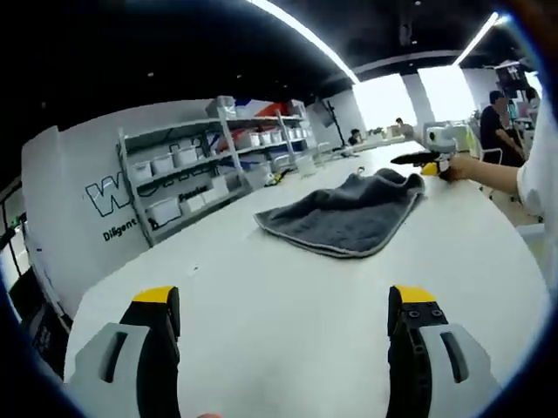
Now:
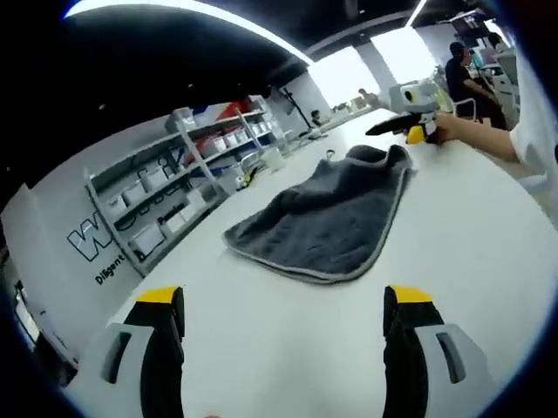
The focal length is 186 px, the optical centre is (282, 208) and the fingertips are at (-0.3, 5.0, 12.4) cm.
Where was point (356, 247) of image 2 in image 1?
[371, 237]
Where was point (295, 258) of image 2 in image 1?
[321, 239]
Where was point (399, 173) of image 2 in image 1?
[413, 195]
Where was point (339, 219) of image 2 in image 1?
[360, 218]
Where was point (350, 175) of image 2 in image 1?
[375, 188]
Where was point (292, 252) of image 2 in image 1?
[319, 236]
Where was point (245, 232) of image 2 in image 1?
[277, 216]
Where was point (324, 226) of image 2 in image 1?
[348, 221]
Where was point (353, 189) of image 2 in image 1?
[375, 199]
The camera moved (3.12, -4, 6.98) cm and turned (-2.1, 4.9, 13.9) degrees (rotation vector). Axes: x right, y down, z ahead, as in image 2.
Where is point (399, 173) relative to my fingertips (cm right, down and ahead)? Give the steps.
Same point in image 1: (413, 195)
Lens distortion: too large to triangulate
Estimated depth ~ 25.7 cm
Right of the camera ~ 19.3 cm
Down from the camera ~ -5.7 cm
Offset = (right, down, depth) - fingertips = (19.3, -5.7, 25.7) - (-0.3, 5.0, 12.4) = (19.6, -10.7, 13.3) cm
Between the fingers? no
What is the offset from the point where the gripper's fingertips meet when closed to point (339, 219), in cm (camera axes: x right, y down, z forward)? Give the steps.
Same point in image 1: (360, 218)
Lens distortion: small
Without the rotation = (360, 218) rotated by (2.1, -4.9, -13.9) degrees = (341, 194)
Shift in y = 194 - 219 = -25 px
Pixels from centre = 194 - 208 = -14 px
Depth = (focal length * move down - pixels from centre * move ahead) / shift = (186 * (-4) - (-14) * 6.98) / (-25) = (-744 - (-97.72)) / (-25) = -646.28 / (-25) = 25.9 cm
Right of the camera ~ 8.2 cm
Down from the camera ~ 1.6 cm
Offset = (right, down, depth) - fingertips = (8.2, 1.6, 25.9) - (-0.3, 5.0, 12.4) = (8.5, -3.4, 13.5) cm
Between the fingers? no
